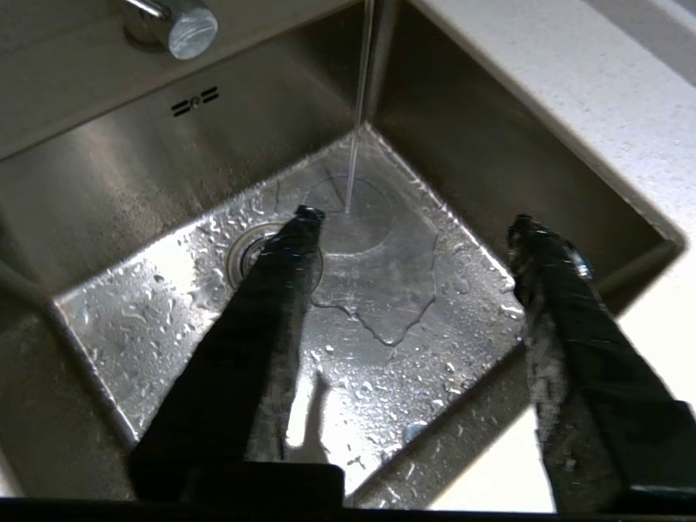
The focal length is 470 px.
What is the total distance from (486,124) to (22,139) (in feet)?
1.347

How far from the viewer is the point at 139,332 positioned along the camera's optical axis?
0.491 metres

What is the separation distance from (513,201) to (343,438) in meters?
0.308

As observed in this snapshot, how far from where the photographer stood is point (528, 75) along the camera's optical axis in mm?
486

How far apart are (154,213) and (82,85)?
0.473 ft

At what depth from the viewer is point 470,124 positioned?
1.637 feet

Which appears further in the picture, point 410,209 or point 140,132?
point 410,209

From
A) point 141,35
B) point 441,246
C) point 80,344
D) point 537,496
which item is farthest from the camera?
point 441,246

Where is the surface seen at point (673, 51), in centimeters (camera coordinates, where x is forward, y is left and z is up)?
(46.4, -33.2, 21.2)

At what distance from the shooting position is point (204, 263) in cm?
53.8

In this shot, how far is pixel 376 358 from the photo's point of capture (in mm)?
518

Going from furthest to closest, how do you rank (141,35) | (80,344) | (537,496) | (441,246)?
(441,246) > (80,344) > (141,35) > (537,496)

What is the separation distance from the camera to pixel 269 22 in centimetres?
44.9

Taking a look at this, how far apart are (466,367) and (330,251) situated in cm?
20.6

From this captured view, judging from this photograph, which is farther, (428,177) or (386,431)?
(428,177)

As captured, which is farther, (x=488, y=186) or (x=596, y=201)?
(x=488, y=186)

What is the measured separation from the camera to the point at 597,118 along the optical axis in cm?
46.8

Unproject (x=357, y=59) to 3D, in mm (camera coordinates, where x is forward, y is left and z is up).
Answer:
(518, -12, 221)

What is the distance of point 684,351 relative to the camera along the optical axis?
1.183ft

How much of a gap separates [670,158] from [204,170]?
47.2 cm

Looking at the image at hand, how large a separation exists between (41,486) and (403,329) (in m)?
0.352

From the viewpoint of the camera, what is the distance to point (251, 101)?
0.469m

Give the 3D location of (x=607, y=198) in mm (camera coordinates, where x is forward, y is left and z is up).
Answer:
(420, -239, 57)
